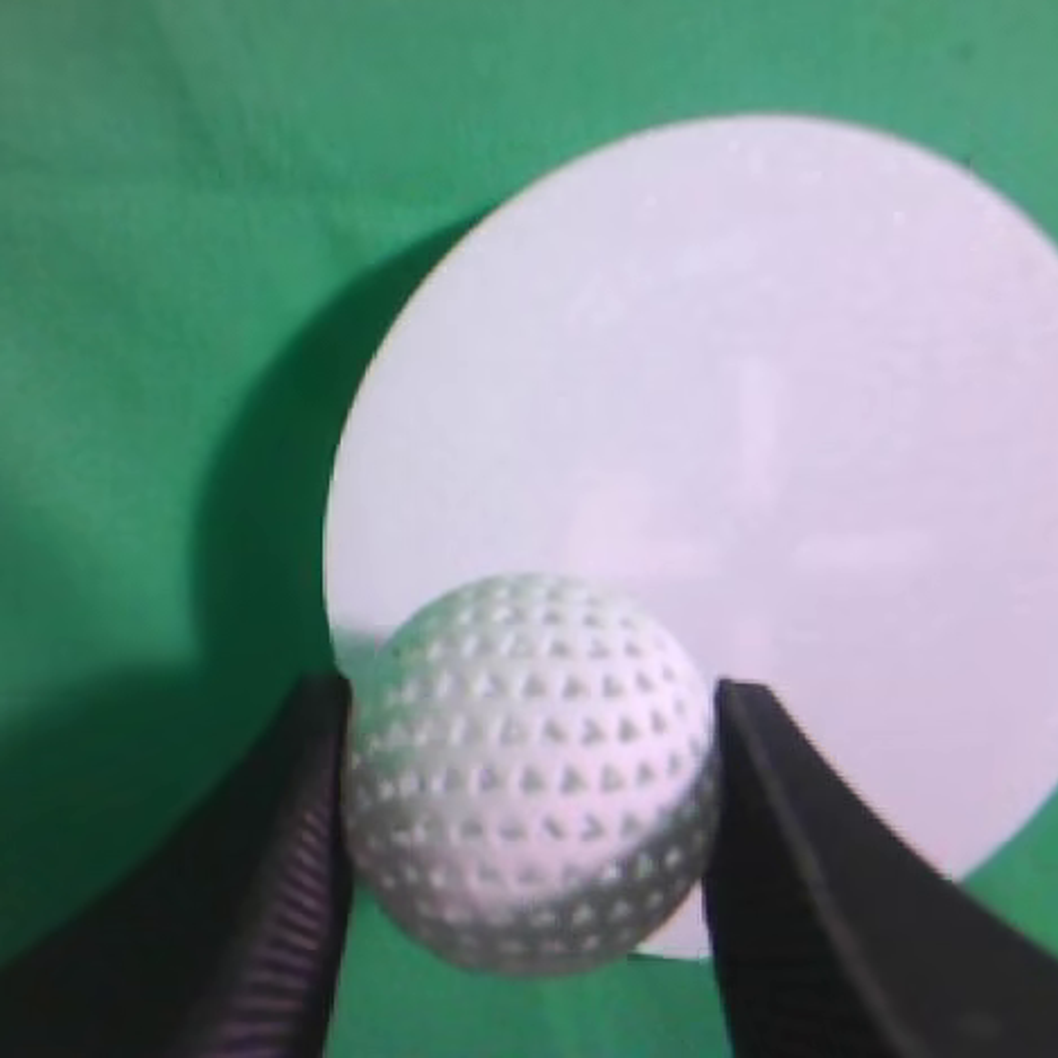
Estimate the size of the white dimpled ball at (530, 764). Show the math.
Physical size ≈ 3.7 cm
Endpoints: (530, 576), (530, 973)
Size in pixels = 973 - 576 = 397 px
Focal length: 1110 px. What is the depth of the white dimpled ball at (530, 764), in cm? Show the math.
Depth = focal length * physical size / size in pixels = 1110 * 3.7 / 397 = 10.3 cm
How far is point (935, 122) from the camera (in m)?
0.162
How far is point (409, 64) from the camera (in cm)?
16.3
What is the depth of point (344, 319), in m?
0.165
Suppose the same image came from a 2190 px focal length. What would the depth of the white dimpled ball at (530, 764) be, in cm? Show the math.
Depth = focal length * physical size / size in pixels = 2190 * 3.7 / 397 = 20.4 cm
